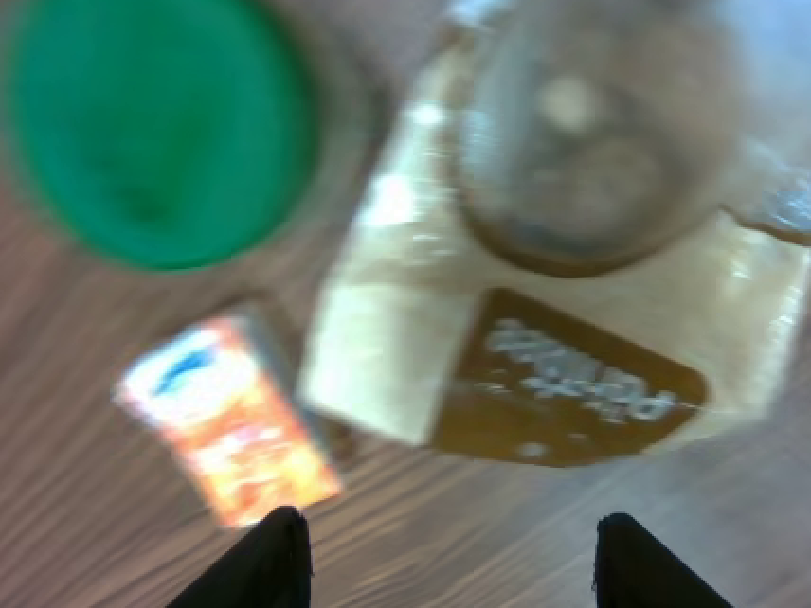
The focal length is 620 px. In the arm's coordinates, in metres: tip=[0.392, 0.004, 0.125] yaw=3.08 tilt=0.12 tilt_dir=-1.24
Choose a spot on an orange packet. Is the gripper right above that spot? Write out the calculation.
Orange packet: at (198, 389)
Spot straight below the gripper: (484, 337)
Offset right in the image ≈ -0.097 m
Offset up in the image ≈ -0.024 m
Image right, in the arm's axes = (cos(yaw), sin(yaw)) = (cos(3.08), sin(3.08)) = (-0.998, 0.062)
Image up, in the arm's axes = (-sin(yaw), cos(yaw)) = (-0.062, -0.998)
Move = offset right × image right + offset up × image up = -0.097 × (-0.998, 0.062) + (-0.024) × (-0.062, -0.998) = (0.098, 0.018) m
Goal = tip + move = (0.392, 0.004) + (0.098, 0.018) = (0.490, 0.022) m
Length of the move = √(0.098² + 0.018²) = 0.100 m
Lined up (within 0.02 m)? 0.100 ≥ 0.02, so no
